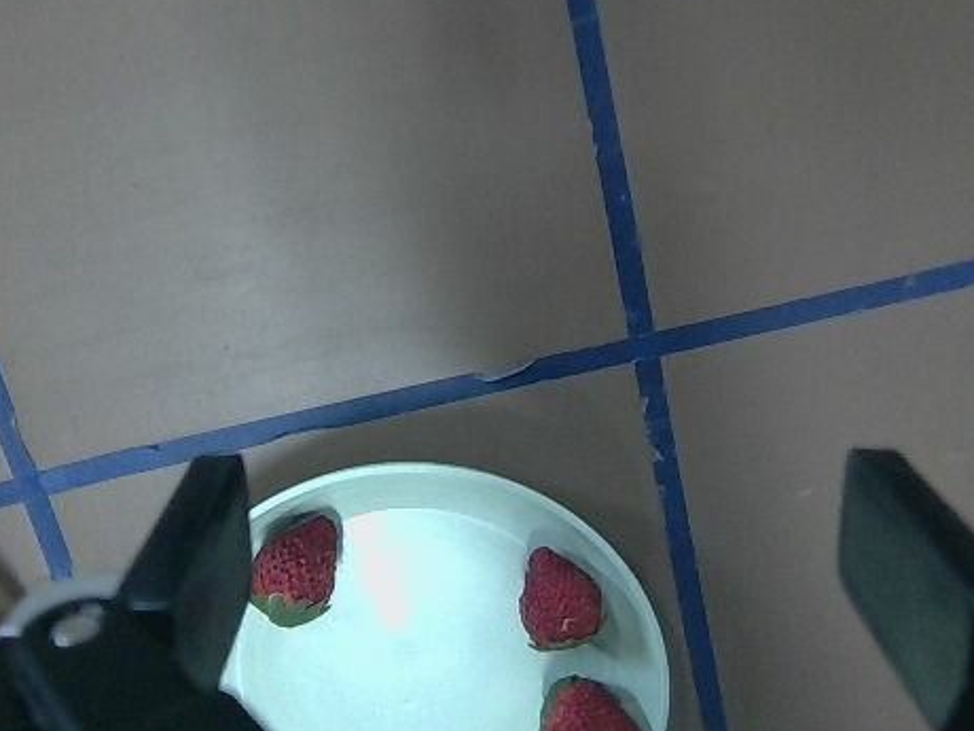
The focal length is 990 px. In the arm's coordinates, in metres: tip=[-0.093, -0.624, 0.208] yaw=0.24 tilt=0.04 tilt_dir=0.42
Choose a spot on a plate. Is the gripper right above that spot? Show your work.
Plate: pixel (420, 660)
Spot straight below the gripper: (495, 236)
Error right in the picture ≈ -0.032 m
Error up in the picture ≈ -0.168 m
Picture right, in the arm's axes = (cos(yaw), sin(yaw)) = (cos(0.24), sin(0.24)) = (0.971, 0.238)
Picture up, in the arm's axes = (-sin(yaw), cos(yaw)) = (-0.238, 0.971)
Move = error right × picture right + error up × picture up = -0.032 × (0.971, 0.238) + (-0.168) × (-0.238, 0.971) = (0.009, -0.171) m
Goal = tip + move = (-0.093, -0.624) + (0.009, -0.171) = (-0.084, -0.795) m
Length of the move = √(0.009² + (-0.171)²) = 0.171 m
Lined up (within 0.02 m)? 0.171 ≥ 0.02, so no
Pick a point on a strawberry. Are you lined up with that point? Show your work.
Strawberry: pixel (562, 600)
Spot straight below the gripper: (495, 236)
Error right in the picture ≈ 0.021 m
Error up in the picture ≈ -0.129 m
Picture right, in the arm's axes = (cos(yaw), sin(yaw)) = (cos(0.24), sin(0.24)) = (0.971, 0.238)
Picture up, in the arm's axes = (-sin(yaw), cos(yaw)) = (-0.238, 0.971)
Move = error right × picture right + error up × picture up = 0.021 × (0.971, 0.238) + (-0.129) × (-0.238, 0.971) = (0.051, -0.120) m
Goal = tip + move = (-0.093, -0.624) + (0.051, -0.120) = (-0.042, -0.744) m
Length of the move = √(0.051² + (-0.120)²) = 0.130 m
Lined up (within 0.02 m)? 0.130 ≥ 0.02, so no
